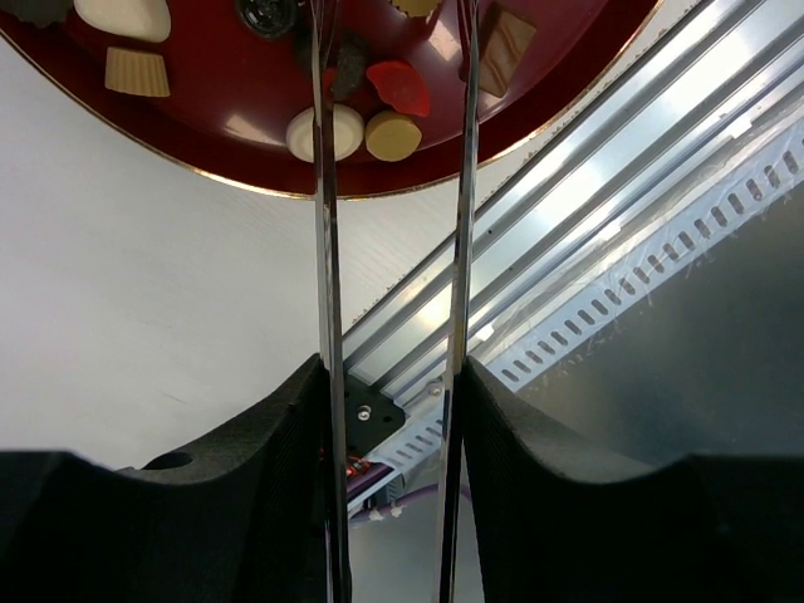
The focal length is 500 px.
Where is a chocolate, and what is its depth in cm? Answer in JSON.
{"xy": [506, 34], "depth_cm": 21.2}
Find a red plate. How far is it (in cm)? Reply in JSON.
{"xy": [239, 87], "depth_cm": 22.6}
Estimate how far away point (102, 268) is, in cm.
27.7
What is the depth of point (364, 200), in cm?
27.0
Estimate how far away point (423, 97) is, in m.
0.227
